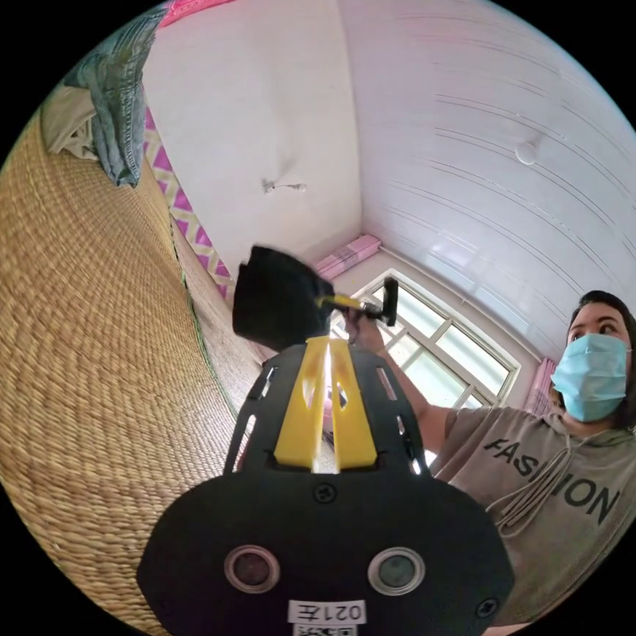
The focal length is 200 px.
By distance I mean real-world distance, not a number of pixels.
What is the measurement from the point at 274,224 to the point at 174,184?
6.204ft

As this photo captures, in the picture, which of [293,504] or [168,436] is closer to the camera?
[293,504]

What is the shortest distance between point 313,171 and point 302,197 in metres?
0.506

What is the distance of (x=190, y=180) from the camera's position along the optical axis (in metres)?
2.607

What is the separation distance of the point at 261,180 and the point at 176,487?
163.30 inches

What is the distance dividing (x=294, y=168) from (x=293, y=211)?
82.0cm

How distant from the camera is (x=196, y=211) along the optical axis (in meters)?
3.030

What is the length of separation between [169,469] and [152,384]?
0.141 metres

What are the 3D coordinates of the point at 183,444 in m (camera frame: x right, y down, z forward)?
(-0.183, 0.162, 0.206)

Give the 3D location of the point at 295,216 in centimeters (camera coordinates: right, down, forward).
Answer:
(-40.8, -177.3, 337.4)

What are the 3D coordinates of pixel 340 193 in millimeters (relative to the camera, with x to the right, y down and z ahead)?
(372, -2238, 3315)

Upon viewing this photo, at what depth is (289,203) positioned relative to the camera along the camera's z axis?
10.834 ft

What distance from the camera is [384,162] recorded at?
2.581m

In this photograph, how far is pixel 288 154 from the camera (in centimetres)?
292.0

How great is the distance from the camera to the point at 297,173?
3.177 m

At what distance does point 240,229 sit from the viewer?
3.342 meters

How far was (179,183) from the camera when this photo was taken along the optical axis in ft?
8.280

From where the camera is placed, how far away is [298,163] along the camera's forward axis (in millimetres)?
3029

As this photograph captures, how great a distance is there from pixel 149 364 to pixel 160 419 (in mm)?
109
